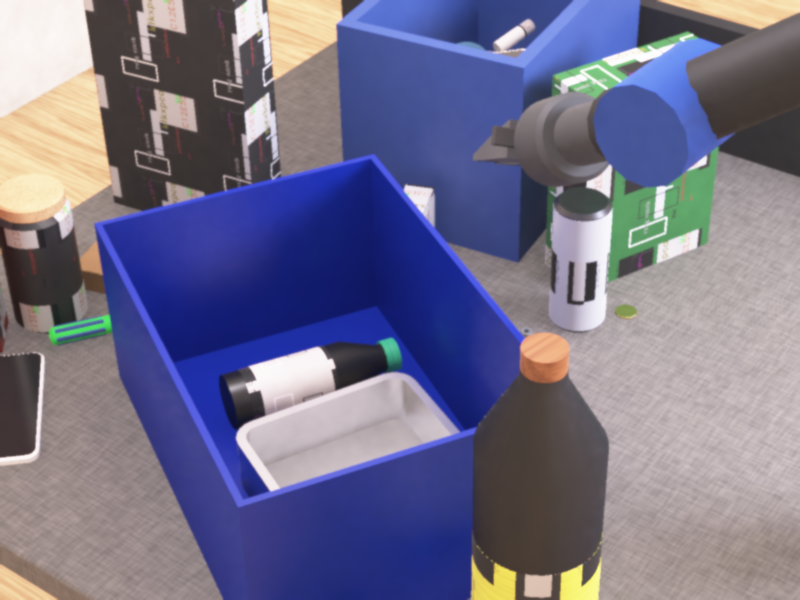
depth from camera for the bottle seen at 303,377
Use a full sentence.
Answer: The distance from the camera to the bottle seen at 303,377 is 1.37 m.
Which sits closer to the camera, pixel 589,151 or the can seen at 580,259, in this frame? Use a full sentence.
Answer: Between pixel 589,151 and the can seen at 580,259, the one that comes first in depth is pixel 589,151.
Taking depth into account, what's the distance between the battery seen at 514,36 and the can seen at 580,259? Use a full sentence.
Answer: Taking depth into account, the battery seen at 514,36 and the can seen at 580,259 are 0.37 m apart.
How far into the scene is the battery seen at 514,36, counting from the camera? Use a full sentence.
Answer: The depth at the battery seen at 514,36 is 1.70 m.
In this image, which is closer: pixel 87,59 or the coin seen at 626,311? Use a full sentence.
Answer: Of pixel 87,59 and the coin seen at 626,311, the shallower in depth is the coin seen at 626,311.
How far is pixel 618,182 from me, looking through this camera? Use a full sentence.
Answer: The camera sees pixel 618,182 at a depth of 1.49 m.
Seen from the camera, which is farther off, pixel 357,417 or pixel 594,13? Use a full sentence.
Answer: Given pixel 357,417 and pixel 594,13, the farther one from the lens is pixel 594,13.
